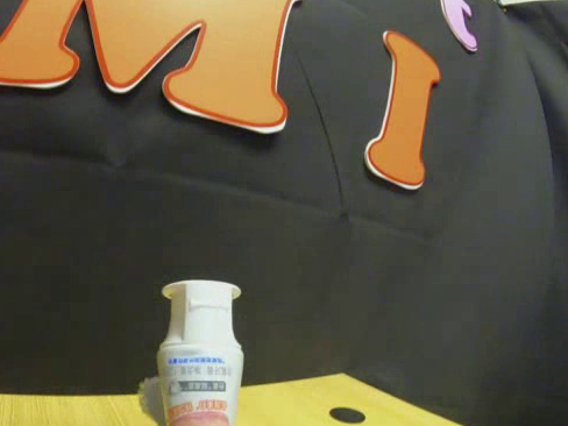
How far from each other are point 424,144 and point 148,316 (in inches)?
21.28

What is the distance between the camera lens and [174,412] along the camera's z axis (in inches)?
3.75

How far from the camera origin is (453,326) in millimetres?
708

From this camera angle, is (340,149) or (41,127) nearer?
(41,127)

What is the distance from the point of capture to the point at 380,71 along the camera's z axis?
0.536 m

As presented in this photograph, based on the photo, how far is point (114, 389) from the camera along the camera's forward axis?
1.175 feet

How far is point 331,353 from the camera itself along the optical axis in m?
0.567

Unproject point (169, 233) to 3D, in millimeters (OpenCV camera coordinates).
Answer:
(-123, 23, 382)

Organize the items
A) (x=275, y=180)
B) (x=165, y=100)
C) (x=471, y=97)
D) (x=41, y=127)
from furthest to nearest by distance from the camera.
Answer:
(x=471, y=97) → (x=275, y=180) → (x=165, y=100) → (x=41, y=127)

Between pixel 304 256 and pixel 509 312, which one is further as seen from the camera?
pixel 509 312

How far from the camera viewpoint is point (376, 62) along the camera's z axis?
529 mm

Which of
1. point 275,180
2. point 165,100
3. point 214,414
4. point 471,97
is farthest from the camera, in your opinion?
point 471,97

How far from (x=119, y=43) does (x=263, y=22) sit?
184mm

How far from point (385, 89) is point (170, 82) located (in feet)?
1.120

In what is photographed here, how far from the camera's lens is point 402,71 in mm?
563

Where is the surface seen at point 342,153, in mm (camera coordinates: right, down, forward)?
(84, -96, 509)

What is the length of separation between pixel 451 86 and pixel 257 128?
47.5cm

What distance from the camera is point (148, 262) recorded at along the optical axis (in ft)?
1.212

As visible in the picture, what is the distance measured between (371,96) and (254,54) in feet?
0.663

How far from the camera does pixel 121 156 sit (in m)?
0.344

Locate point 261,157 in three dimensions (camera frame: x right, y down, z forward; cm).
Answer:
(-2.5, -7.5, 43.8)

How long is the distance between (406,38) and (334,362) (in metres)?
0.655

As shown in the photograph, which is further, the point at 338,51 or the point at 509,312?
the point at 509,312
